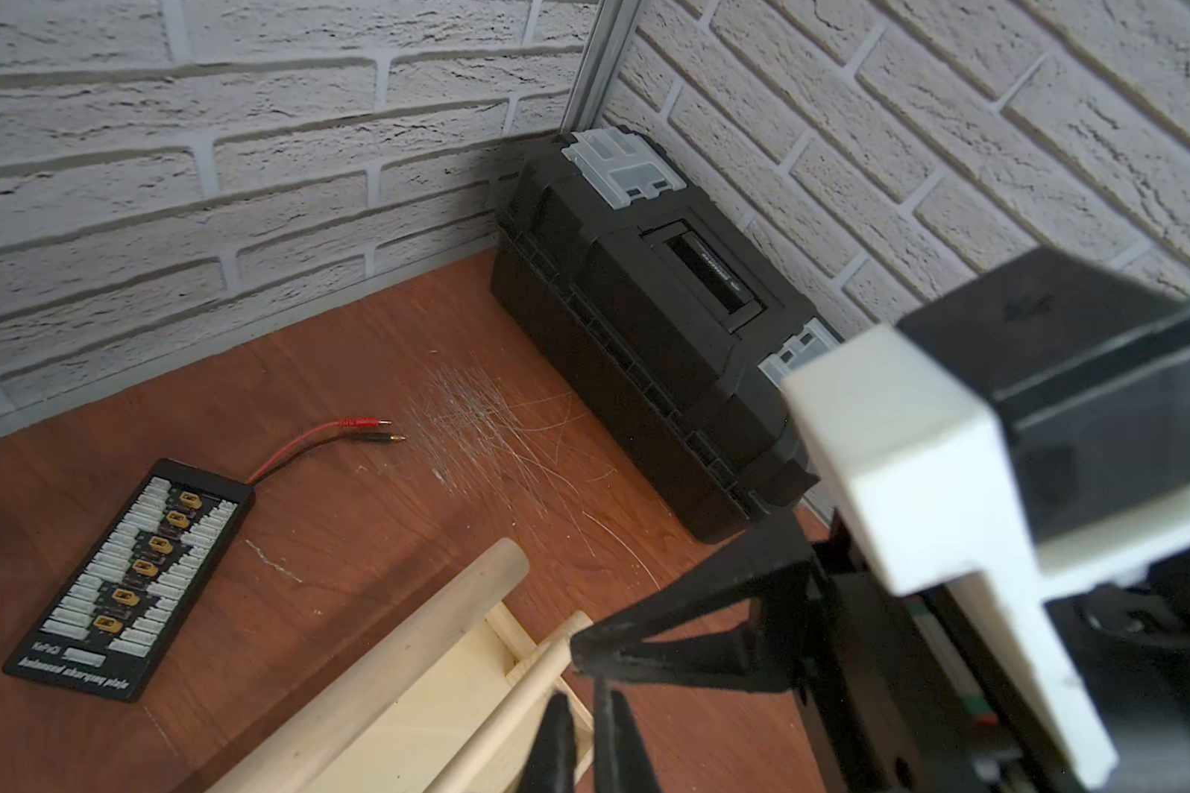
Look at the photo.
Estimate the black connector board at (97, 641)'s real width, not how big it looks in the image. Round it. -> 8 centimeters
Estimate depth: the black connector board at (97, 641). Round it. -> 32 centimeters
